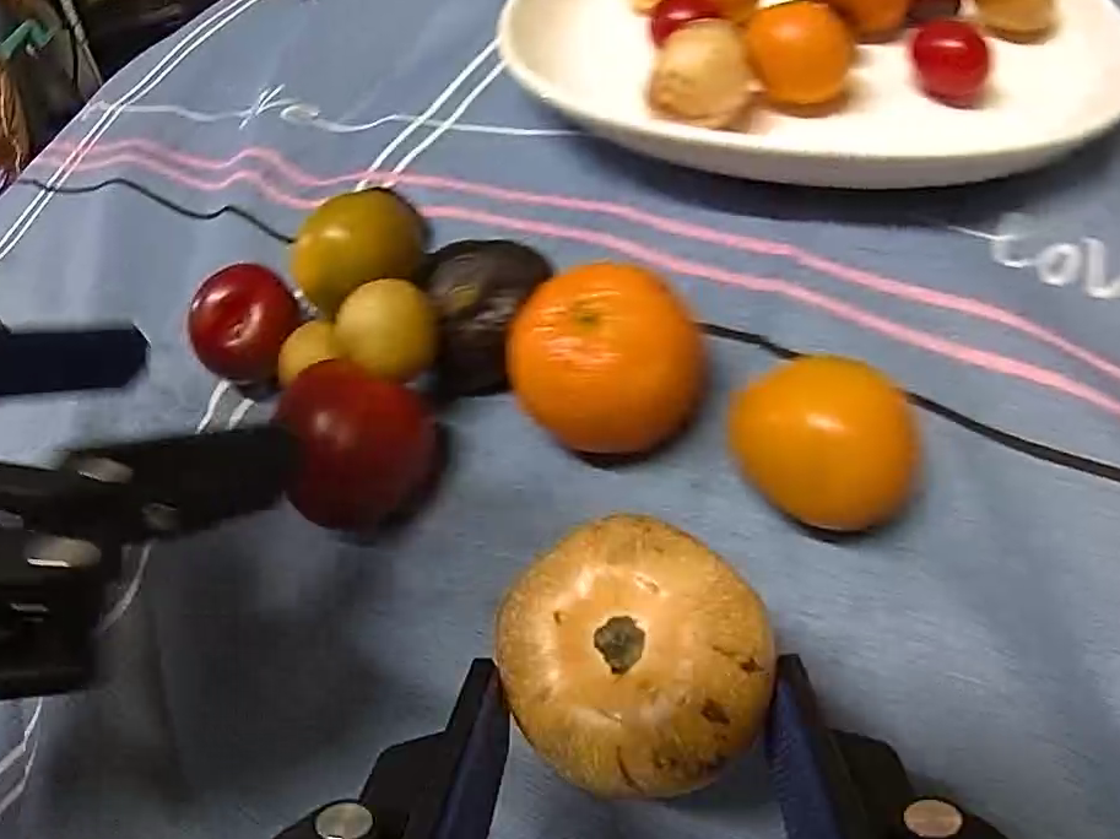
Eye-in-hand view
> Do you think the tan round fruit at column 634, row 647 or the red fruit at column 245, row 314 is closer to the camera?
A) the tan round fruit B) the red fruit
A
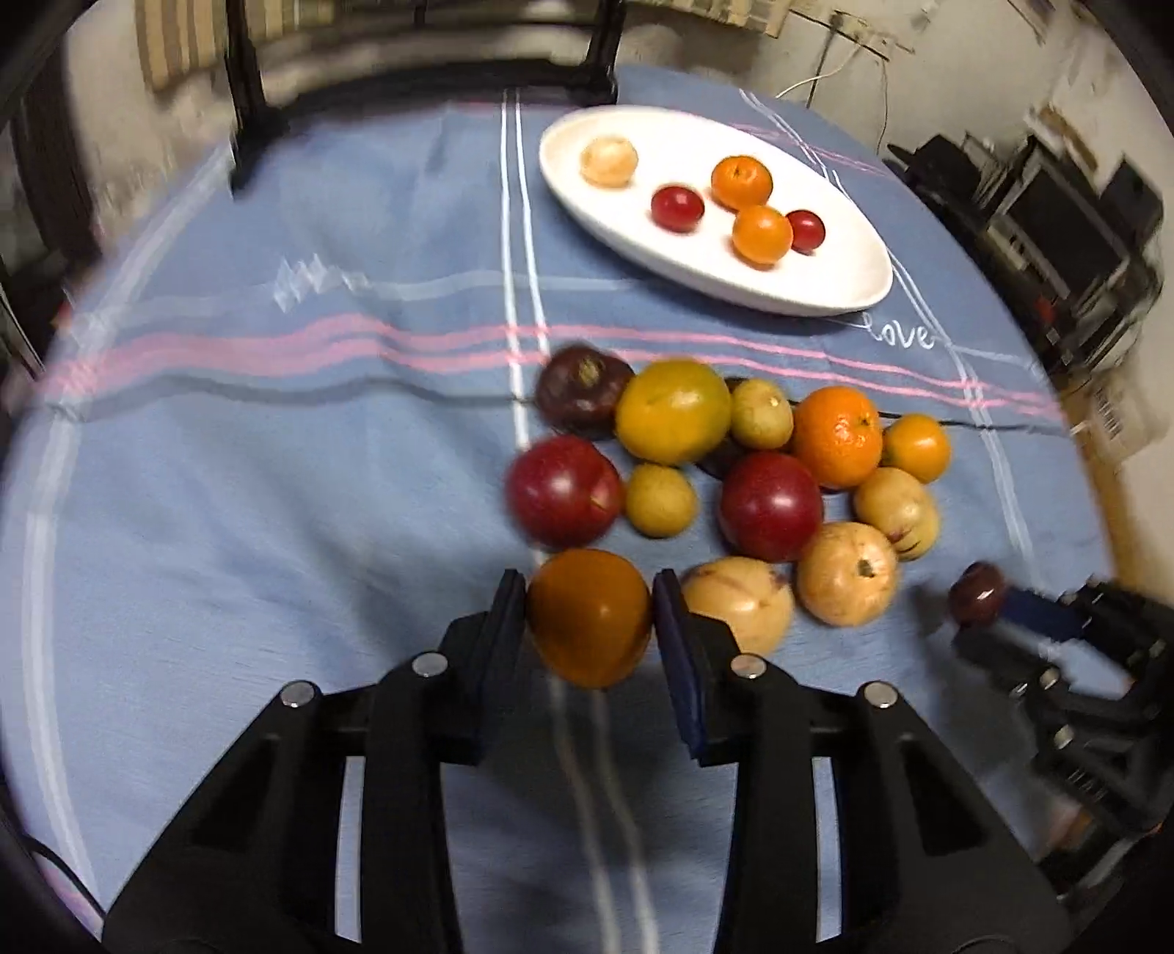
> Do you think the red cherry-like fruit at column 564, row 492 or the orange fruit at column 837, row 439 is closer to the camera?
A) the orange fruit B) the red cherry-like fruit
B
